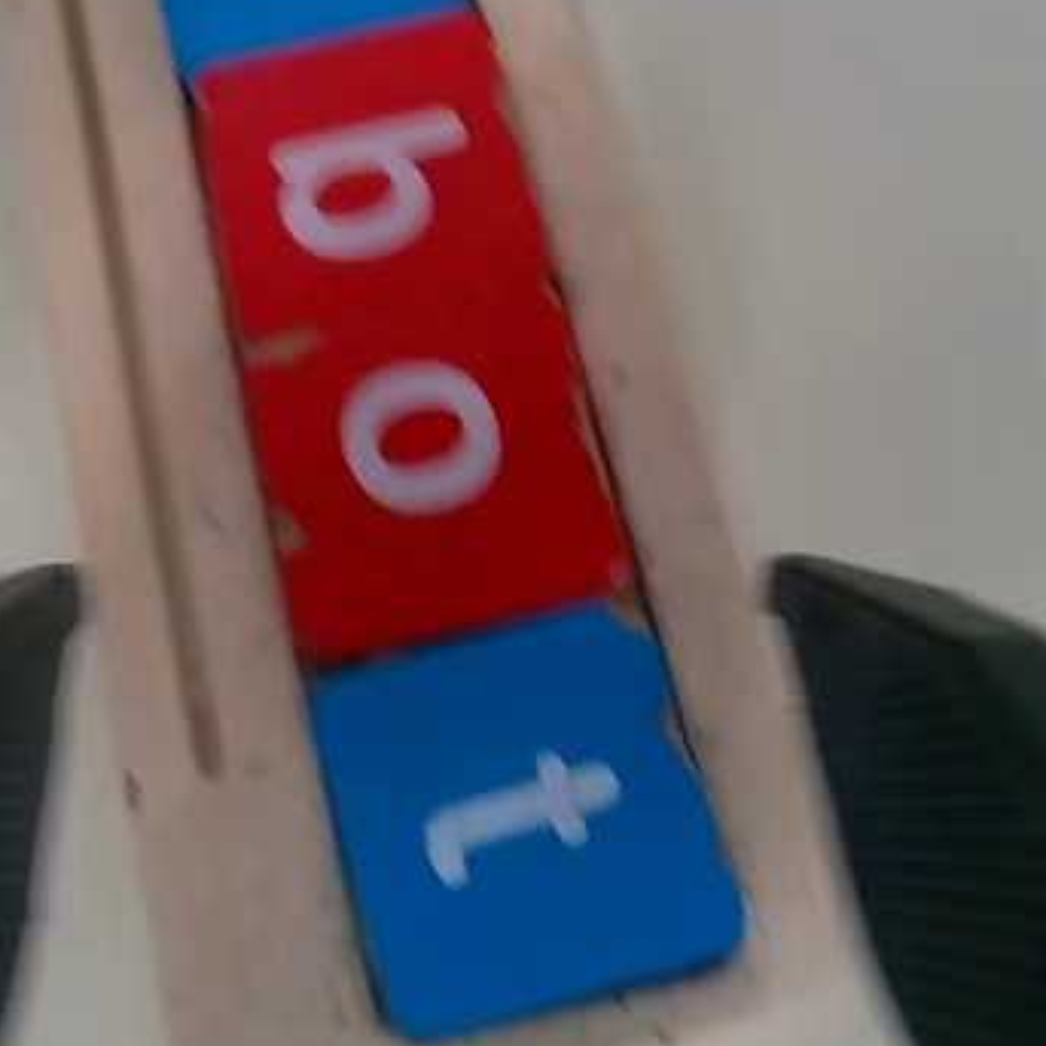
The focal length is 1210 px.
What's the minimum gripper opening that fits around the tile at (535, 864)?
Answer:
3 cm
Tell me the distance from the camera to the tile at (535, 864).
Answer:
10 cm
